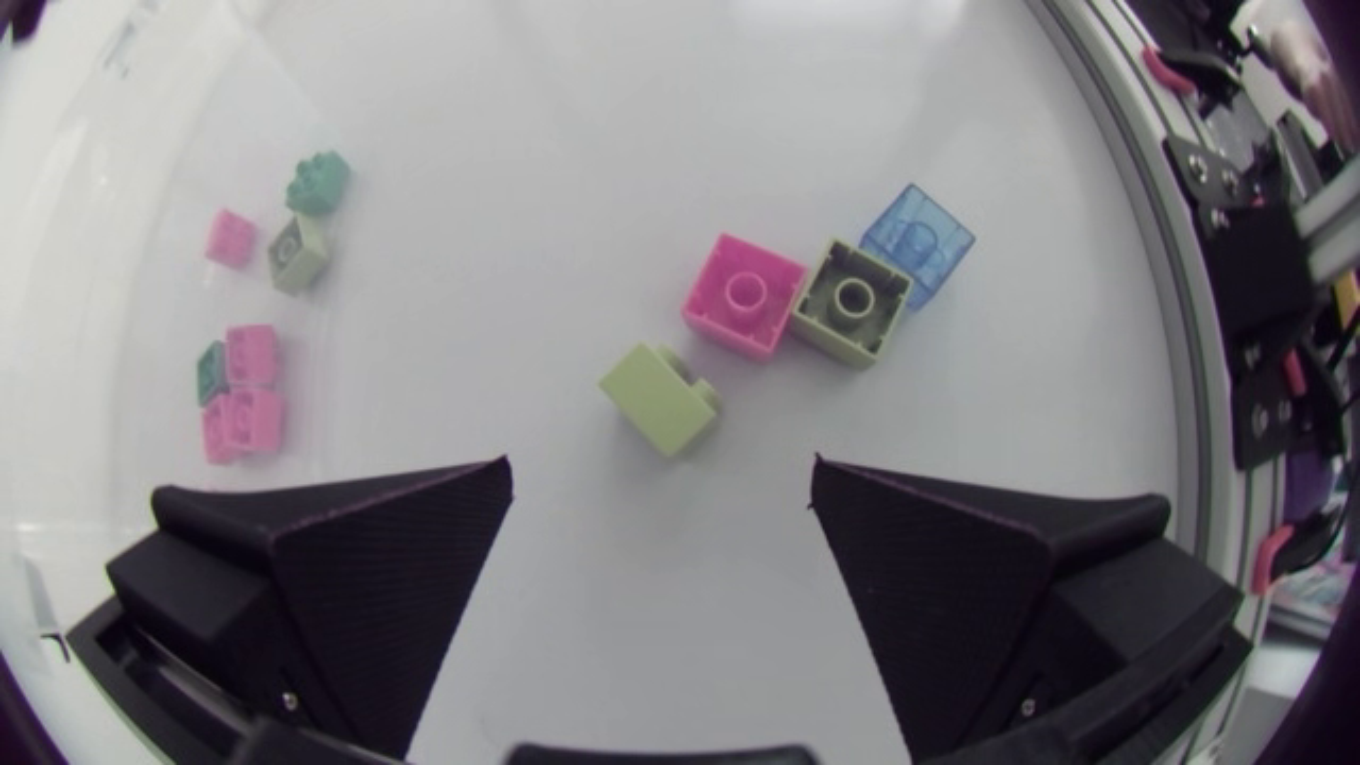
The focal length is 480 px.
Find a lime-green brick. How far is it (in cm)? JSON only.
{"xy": [668, 402], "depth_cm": 13.8}
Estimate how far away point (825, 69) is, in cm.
19.3
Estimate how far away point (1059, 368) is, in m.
0.143
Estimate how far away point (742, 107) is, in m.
0.194
